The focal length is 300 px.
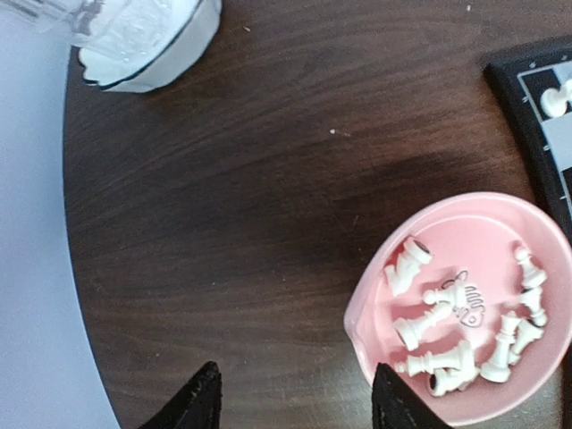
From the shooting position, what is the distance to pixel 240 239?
0.20 meters

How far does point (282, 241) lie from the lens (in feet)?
0.63

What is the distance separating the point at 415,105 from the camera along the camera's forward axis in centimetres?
16.9

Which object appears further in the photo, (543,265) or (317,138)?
(317,138)

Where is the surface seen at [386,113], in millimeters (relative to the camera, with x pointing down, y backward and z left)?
(-69, -174, -58)

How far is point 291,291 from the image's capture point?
19.0 cm

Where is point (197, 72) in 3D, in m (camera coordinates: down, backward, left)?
(-0.119, -0.210, 0.076)

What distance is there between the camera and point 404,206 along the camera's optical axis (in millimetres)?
172

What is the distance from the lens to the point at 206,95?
20.7 cm

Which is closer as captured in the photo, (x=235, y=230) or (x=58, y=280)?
(x=235, y=230)

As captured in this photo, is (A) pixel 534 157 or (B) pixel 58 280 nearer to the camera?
(A) pixel 534 157

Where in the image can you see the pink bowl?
[359,313]

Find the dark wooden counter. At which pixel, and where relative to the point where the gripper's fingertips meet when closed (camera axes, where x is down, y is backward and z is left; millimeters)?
(269, 179), offset (-82, -101, 17)

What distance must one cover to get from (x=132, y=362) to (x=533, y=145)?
1.152 feet

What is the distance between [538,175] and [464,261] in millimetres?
72

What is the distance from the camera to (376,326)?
0.527 feet

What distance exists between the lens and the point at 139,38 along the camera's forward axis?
0.646 feet

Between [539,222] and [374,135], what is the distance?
10.9 cm

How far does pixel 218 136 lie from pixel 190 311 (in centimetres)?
13.0
